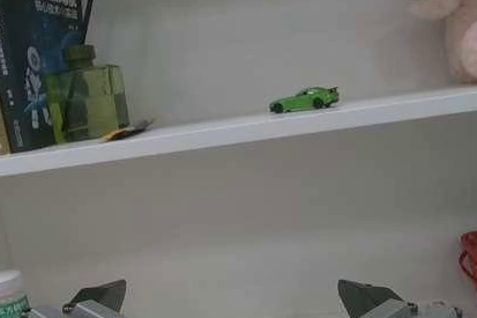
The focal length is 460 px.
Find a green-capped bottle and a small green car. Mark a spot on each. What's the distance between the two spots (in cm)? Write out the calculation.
Green-capped bottle: at (8, 308), depth ≈ 54.0 cm
Small green car: at (306, 101), depth ≈ 52.4 cm
Gap in the image plane ≈ 42.8 cm
Depth gap = 54.0 - 52.4 = 1.6 cm
Total distance = sqrt(gap in the image plane^2 + depth gap^2) = sqrt(42.8^2 + 1.6^2) = 42.8 cm
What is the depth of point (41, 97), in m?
0.562
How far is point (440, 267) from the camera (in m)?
0.725
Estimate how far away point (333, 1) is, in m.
0.654
